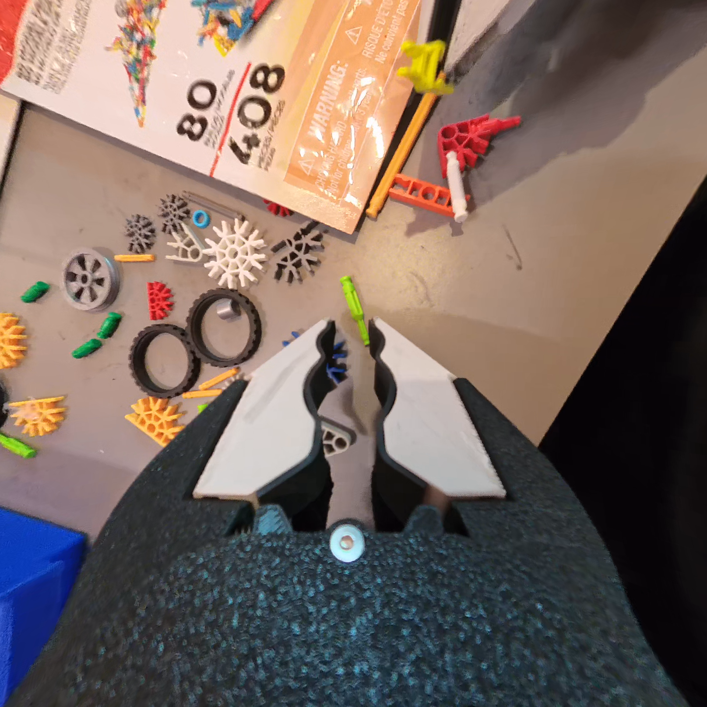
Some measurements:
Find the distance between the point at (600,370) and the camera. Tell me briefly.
Maybe 15.2 centimetres.
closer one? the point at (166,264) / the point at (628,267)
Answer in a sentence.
The point at (628,267) is nearer the lens.
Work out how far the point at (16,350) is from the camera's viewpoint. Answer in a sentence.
Its depth is about 19.7 centimetres.
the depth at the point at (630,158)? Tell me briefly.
Somewhere near 13.3 centimetres.
